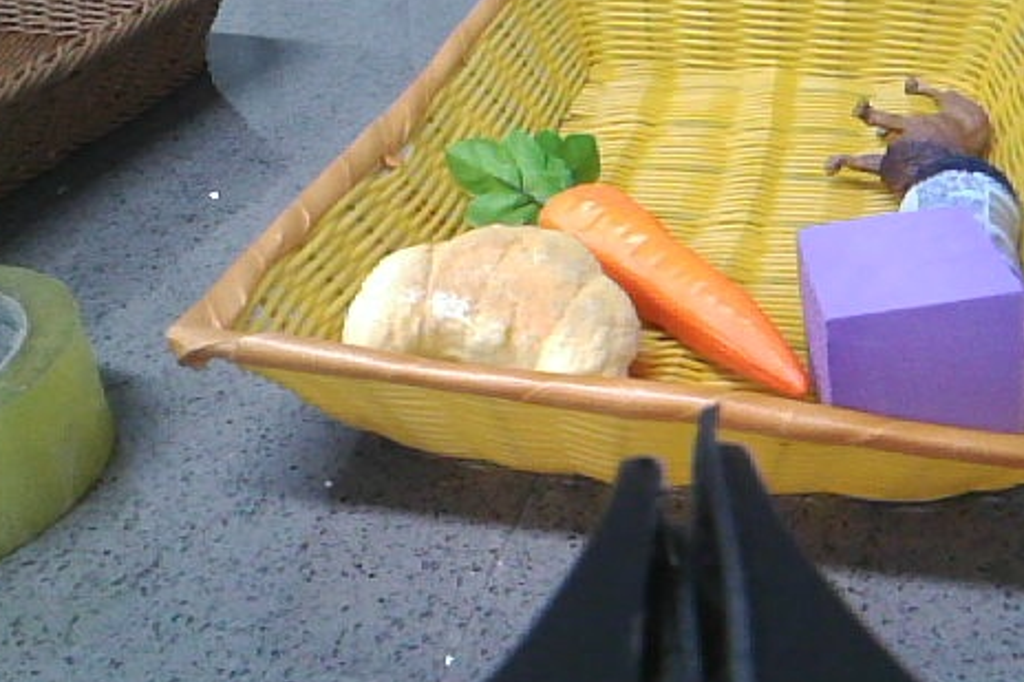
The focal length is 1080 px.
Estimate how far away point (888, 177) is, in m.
0.492
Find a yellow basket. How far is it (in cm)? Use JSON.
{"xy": [713, 65], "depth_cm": 63.3}
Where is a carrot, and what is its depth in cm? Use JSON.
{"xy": [528, 177], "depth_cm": 45.3}
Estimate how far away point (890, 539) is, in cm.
34.3
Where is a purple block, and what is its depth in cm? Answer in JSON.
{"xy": [916, 307], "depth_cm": 32.4}
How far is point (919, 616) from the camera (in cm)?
31.8
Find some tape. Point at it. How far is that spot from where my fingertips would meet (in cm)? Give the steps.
Where the fingertips would meet: at (693, 537), depth ≈ 11.7 cm
Tape: at (38, 409), depth ≈ 33.6 cm
Forward = object depth − fingertip depth = 33.6 − 11.7 = 21.9 cm
Right of the fingertips ≈ -19.5 cm
Down from the fingertips ≈ 2.0 cm
Total distance = √(forward² + right² + down²) = √(21.9² + (-19.5)² + 2.0²) = 29.4 cm
